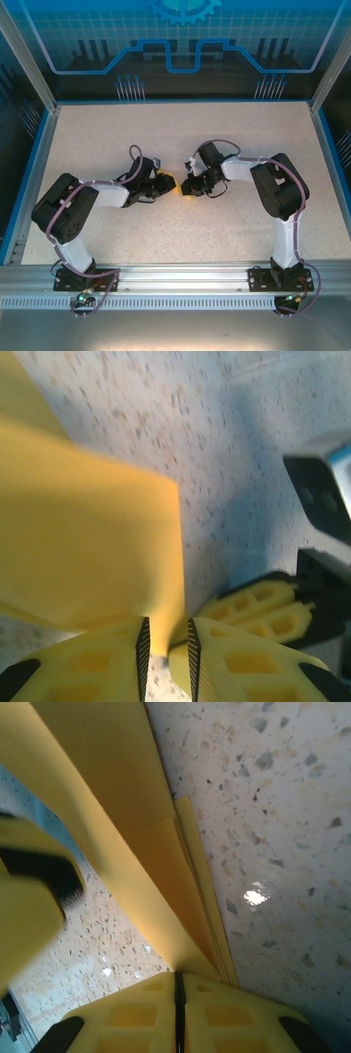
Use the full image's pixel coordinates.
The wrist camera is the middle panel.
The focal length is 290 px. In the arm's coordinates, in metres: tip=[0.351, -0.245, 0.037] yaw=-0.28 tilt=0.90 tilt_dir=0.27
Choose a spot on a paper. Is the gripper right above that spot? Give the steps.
Paper: at (41, 534)
Spot straight below the gripper: (119, 611)
Gap right in the picture ~ -0.029 m
Gap up in the picture ~ 0.032 m
Picture right, in the arm's axes = (cos(yaw), sin(yaw)) = (cos(-0.28), sin(-0.28)) = (0.961, -0.276)
Picture up, in the arm's axes = (-sin(yaw), cos(yaw)) = (0.276, 0.961)
Move = gap right * picture right + gap up * picture up = -0.029 * (0.961, -0.276) + 0.032 * (0.276, 0.961) = (-0.019, 0.039) m
Goal = tip + move = (0.351, -0.245) + (-0.019, 0.039) = (0.332, -0.206) m
Distance to move = sqrt((-0.019)**2 + 0.039**2) = 0.043 m
Lined up (within 0.02 m)? 0.043 >= 0.02, so no
